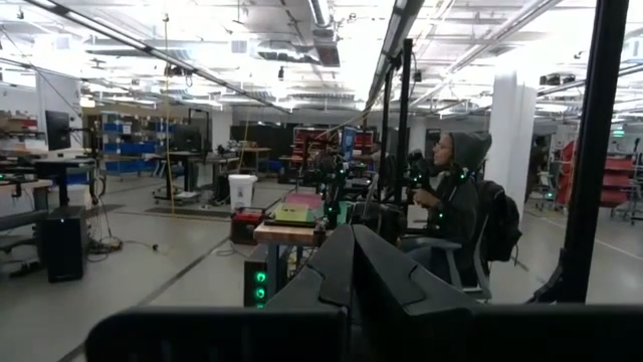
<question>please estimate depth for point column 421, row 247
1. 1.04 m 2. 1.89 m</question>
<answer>2. 1.89 m</answer>
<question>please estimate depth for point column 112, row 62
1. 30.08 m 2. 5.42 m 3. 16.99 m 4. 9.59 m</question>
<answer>2. 5.42 m</answer>
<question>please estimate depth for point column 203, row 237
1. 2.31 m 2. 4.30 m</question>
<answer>2. 4.30 m</answer>
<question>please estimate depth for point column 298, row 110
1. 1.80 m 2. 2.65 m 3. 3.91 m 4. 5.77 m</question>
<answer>4. 5.77 m</answer>
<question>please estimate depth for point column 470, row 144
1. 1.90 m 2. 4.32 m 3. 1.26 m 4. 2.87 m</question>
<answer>1. 1.90 m</answer>
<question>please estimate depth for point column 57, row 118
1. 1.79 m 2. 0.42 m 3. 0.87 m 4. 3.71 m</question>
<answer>4. 3.71 m</answer>
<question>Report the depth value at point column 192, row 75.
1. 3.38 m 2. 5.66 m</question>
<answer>2. 5.66 m</answer>
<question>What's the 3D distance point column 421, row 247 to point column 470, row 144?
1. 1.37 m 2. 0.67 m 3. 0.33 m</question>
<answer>2. 0.67 m</answer>
